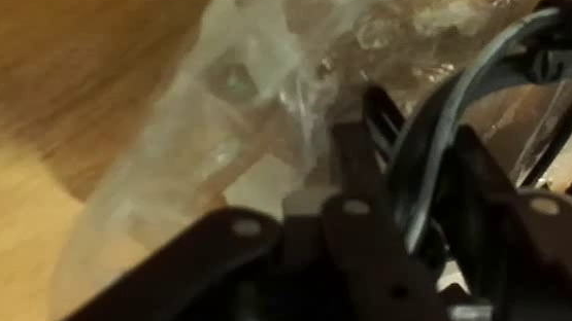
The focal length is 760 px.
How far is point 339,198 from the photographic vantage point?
0.429 feet

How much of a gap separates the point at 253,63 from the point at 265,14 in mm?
11

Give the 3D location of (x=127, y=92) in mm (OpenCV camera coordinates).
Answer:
(-31, -13, 147)

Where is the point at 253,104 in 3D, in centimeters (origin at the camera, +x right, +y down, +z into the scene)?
(-0.7, -1.2, 16.1)

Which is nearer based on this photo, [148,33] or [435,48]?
[148,33]

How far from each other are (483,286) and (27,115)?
91 millimetres

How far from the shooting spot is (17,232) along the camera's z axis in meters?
0.162

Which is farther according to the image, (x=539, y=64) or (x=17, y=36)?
(x=539, y=64)

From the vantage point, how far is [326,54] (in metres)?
0.159

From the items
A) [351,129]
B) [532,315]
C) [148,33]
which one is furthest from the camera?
[351,129]

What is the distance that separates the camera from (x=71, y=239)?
17.1 centimetres

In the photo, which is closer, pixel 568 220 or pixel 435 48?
pixel 568 220

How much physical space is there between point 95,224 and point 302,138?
0.050 metres

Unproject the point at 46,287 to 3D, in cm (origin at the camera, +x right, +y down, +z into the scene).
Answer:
(-5.6, 3.0, 18.0)

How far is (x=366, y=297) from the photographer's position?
0.318ft

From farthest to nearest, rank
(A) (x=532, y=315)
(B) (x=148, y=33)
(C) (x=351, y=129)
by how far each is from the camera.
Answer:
(C) (x=351, y=129) → (B) (x=148, y=33) → (A) (x=532, y=315)

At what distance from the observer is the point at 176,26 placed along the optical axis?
14.0cm

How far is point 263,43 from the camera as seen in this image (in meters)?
0.152

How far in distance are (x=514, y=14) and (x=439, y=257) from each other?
6.0 centimetres

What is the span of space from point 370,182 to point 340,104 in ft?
0.117

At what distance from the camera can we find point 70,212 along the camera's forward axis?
16.5cm

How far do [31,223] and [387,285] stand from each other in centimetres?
9.2

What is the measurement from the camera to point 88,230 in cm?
17.0
